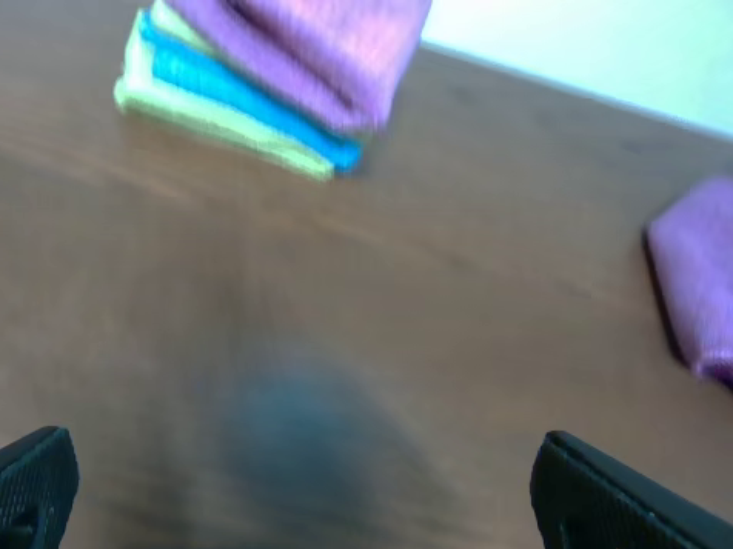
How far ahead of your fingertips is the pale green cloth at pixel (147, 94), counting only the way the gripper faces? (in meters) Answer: 0.267 meters
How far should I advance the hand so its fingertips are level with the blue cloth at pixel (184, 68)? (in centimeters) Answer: 26.6 centimeters
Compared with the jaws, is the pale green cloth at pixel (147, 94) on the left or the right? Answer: Left
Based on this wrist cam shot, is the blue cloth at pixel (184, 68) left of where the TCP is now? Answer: Yep
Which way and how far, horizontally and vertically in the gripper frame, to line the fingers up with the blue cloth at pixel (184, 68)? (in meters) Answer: Left: 0.072 meters and up: 0.053 meters
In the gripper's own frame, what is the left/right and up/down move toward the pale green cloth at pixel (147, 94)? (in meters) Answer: Left: 0.097 meters and up: 0.037 meters
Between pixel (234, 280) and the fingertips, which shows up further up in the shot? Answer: Pixel (234, 280)
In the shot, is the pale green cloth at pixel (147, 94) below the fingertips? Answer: Nope
